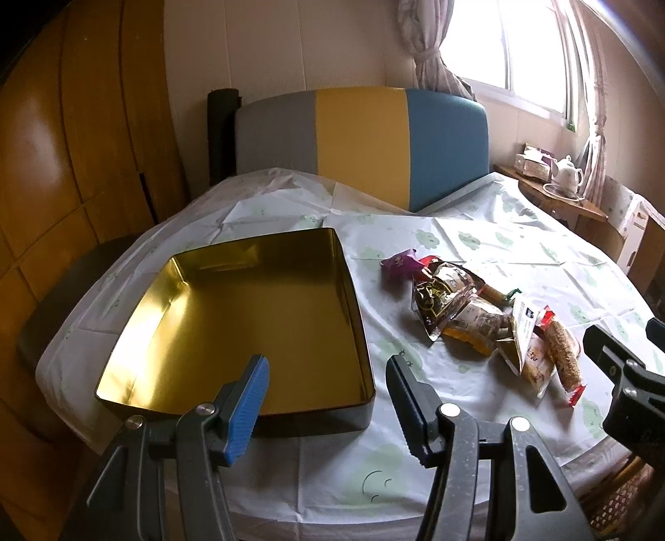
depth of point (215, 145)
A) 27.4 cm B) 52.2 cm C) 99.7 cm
C) 99.7 cm
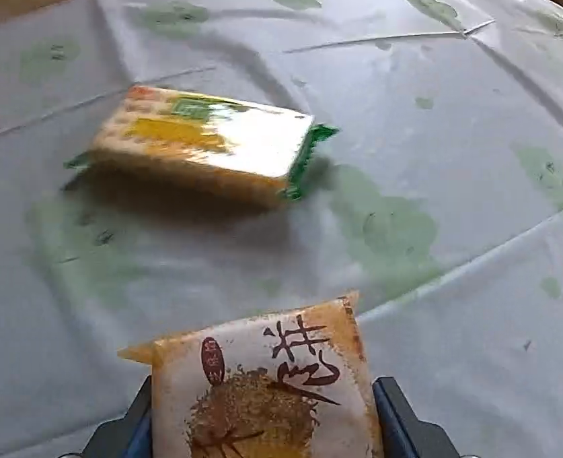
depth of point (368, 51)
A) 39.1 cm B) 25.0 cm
B) 25.0 cm
